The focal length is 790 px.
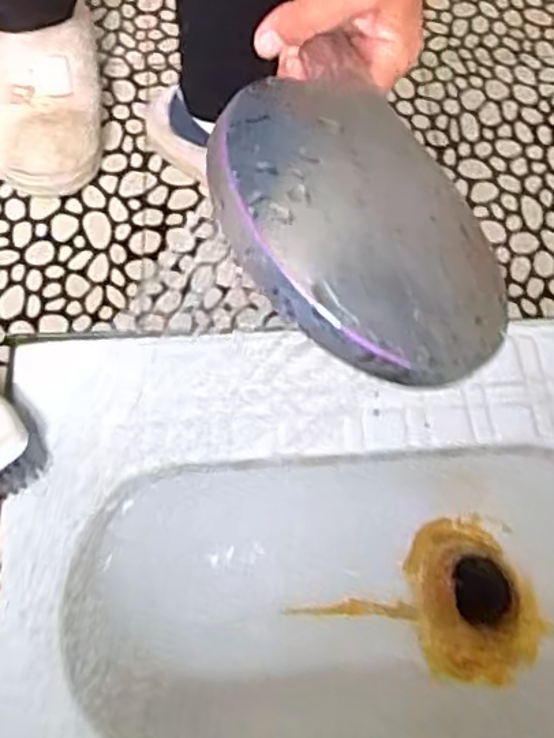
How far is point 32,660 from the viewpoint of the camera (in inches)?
25.56

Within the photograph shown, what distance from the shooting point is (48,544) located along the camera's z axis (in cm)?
67.4

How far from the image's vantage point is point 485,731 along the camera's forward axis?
788 millimetres

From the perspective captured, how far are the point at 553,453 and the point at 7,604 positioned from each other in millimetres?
459

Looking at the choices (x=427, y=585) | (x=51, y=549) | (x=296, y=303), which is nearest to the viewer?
(x=296, y=303)

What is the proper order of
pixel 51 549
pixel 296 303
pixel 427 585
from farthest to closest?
pixel 427 585 > pixel 51 549 > pixel 296 303

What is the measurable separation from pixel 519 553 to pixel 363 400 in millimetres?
246

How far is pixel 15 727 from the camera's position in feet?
2.08

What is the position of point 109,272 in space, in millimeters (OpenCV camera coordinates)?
(-156, -94, 733)

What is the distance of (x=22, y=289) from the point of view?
2.374ft

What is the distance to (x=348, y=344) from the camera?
8.44 inches

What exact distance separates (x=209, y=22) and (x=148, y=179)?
0.23 meters

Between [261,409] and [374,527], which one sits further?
[374,527]

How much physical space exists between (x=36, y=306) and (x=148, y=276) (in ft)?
0.34

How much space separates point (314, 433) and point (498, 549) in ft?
0.83

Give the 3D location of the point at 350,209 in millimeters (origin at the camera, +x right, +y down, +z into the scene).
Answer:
(21, -47, 226)

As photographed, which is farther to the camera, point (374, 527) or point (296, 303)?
point (374, 527)

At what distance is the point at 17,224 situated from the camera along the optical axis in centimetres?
73.9

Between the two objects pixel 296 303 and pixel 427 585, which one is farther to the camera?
pixel 427 585

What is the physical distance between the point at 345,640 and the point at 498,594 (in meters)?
0.17

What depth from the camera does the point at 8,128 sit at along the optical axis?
2.313 feet

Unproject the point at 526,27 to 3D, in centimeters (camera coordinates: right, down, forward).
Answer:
(28.6, -38.9, 85.0)

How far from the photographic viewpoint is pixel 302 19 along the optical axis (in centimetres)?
33.9
